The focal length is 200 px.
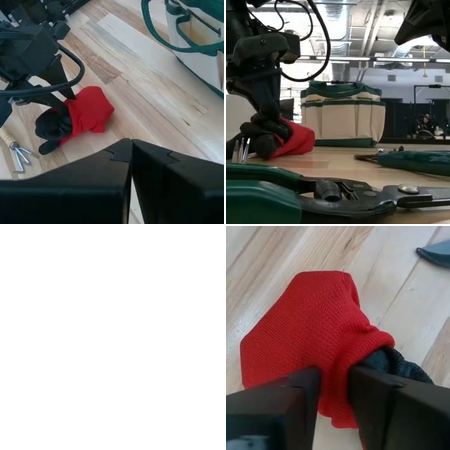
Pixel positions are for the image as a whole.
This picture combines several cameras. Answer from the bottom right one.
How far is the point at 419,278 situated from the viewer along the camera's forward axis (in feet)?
0.554

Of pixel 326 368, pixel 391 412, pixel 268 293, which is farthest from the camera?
pixel 268 293

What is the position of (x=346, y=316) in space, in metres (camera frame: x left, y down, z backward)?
(-0.004, -0.012, -0.113)

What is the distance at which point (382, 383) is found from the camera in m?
0.067

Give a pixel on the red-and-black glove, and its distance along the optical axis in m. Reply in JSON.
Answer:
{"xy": [313, 344], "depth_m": 0.108}

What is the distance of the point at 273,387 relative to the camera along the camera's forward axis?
0.058 metres

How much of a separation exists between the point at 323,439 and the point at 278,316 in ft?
0.311

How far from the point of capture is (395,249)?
0.168 m

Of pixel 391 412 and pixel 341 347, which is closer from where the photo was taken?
pixel 391 412

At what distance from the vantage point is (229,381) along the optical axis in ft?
0.454

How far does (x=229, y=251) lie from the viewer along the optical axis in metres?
0.147

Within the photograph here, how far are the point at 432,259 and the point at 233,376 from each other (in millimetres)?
178

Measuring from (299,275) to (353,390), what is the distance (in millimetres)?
84

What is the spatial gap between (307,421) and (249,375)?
72 millimetres

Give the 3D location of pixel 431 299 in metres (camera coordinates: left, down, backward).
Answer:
(-0.073, -0.031, -0.169)

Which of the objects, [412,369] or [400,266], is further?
[400,266]

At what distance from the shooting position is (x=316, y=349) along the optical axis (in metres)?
0.107

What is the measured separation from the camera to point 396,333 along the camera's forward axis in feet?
0.530
